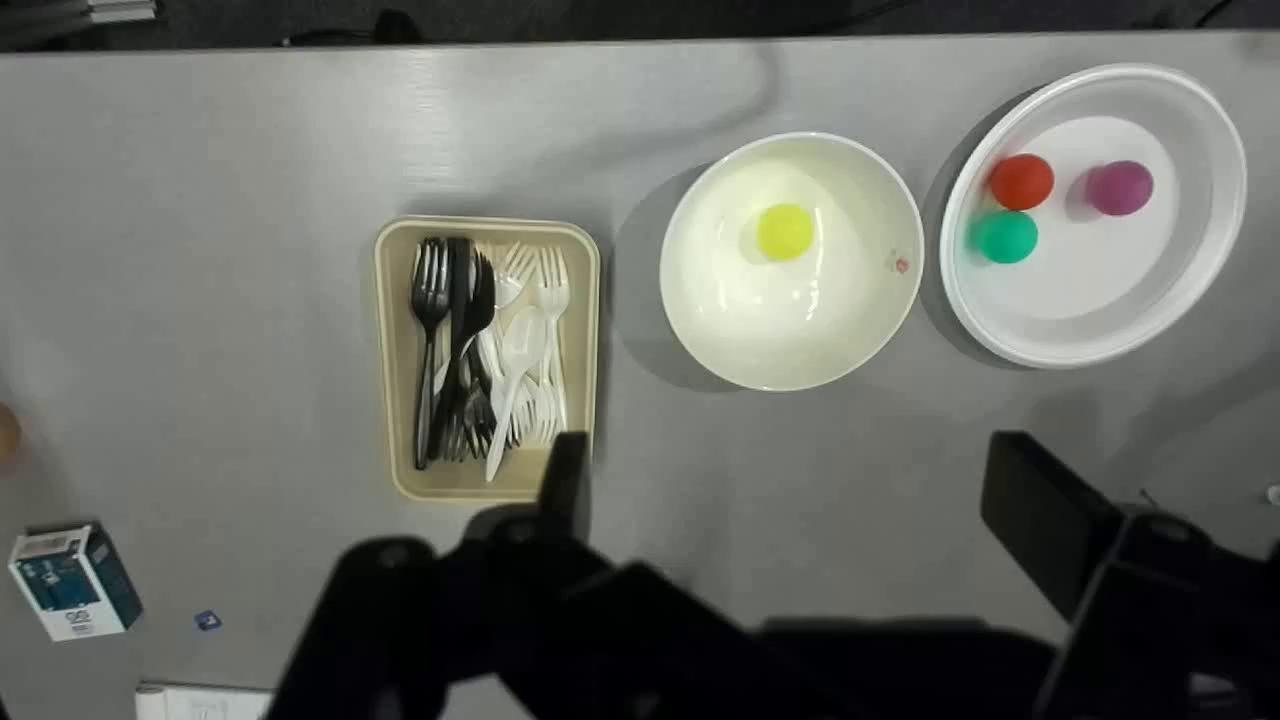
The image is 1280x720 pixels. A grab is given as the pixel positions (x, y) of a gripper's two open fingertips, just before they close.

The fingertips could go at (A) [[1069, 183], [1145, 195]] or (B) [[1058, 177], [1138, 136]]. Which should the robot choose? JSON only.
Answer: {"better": "A", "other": "slips"}

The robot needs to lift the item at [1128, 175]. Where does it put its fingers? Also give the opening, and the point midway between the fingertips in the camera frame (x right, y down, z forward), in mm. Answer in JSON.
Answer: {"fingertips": [[1092, 221], [1125, 149]], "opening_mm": 54, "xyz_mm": [350, -131, 552]}

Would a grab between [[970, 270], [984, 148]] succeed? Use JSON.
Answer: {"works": false, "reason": "slips"}

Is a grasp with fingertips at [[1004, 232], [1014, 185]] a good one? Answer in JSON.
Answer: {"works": false, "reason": "too_narrow"}

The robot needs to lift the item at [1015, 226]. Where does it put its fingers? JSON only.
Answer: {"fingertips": [[1001, 268], [1023, 146]]}

